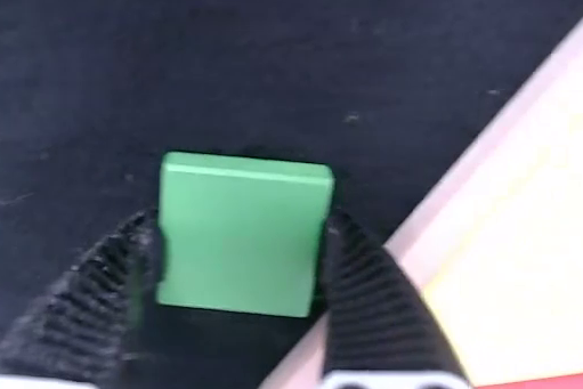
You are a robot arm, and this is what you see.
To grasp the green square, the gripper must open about 3.5 centimetres.
